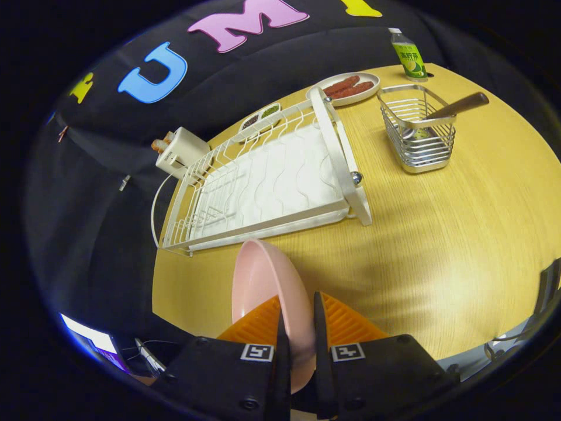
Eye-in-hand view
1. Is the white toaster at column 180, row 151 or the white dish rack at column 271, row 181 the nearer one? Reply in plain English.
Comparing how far the white toaster at column 180, row 151 and the white dish rack at column 271, row 181 are from the camera, the nearer is the white dish rack.
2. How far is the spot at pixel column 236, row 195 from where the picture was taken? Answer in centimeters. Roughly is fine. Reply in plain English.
The distance between the lens and the spot at pixel column 236, row 195 is 41 centimeters.
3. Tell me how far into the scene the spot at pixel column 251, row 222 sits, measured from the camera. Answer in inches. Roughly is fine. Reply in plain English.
The estimated depth of the spot at pixel column 251, row 222 from the camera is 13 inches.
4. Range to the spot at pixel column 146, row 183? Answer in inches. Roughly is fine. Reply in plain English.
The spot at pixel column 146, row 183 appears at a camera distance of 35 inches.
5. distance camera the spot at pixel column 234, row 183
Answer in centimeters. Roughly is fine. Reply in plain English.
Measured from the camera, the spot at pixel column 234, row 183 is 44 centimeters away.
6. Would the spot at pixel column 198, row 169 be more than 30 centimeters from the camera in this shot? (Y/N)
Y
